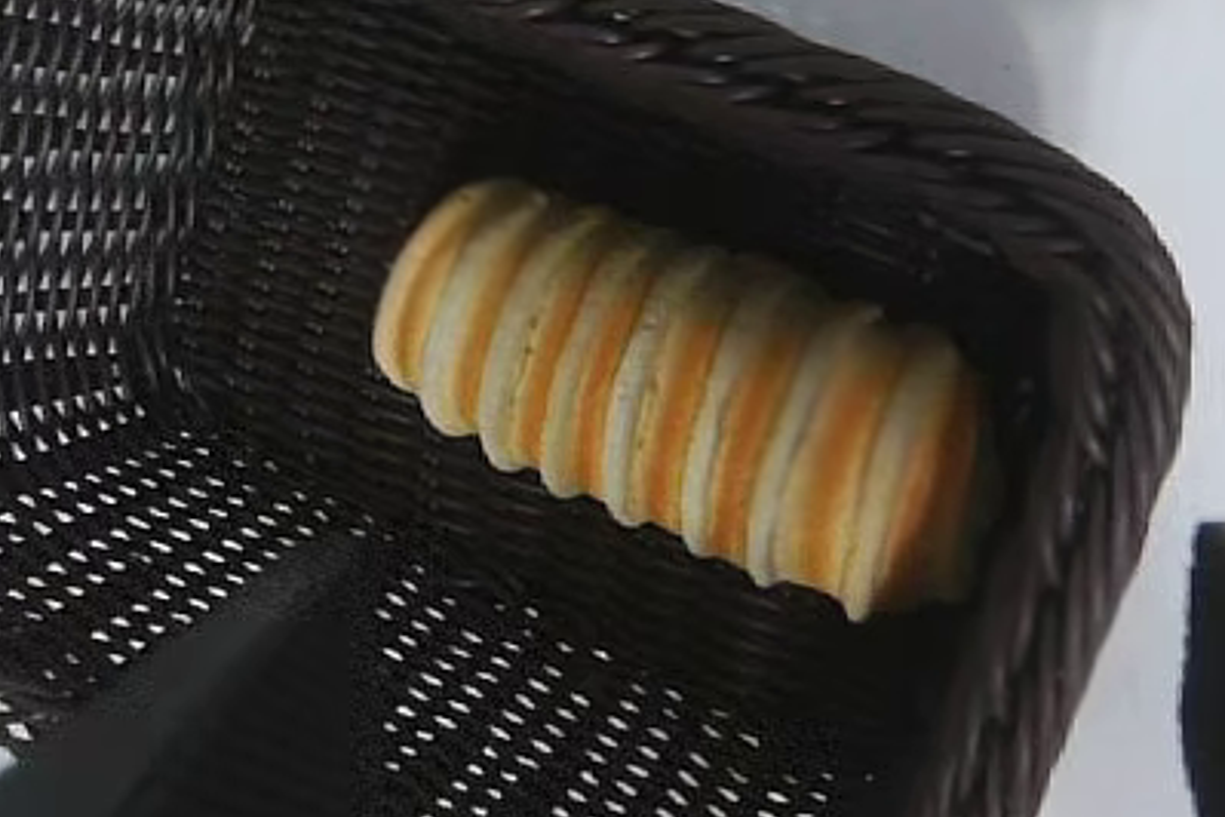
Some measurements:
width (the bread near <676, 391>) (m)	0.06
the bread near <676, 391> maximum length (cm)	13
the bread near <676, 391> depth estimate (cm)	30
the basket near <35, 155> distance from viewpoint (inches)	14
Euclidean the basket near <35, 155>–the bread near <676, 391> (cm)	16
